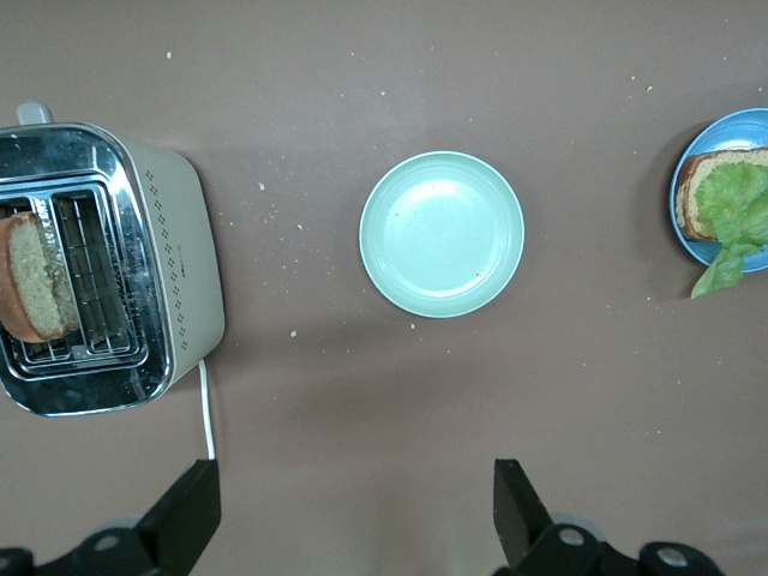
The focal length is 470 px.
I'm trying to tell which is farther from the camera, the toaster or the lettuce at 732,197.
=> the lettuce
How broad is the blue plate at 441,222?
=> approx. 197 millimetres
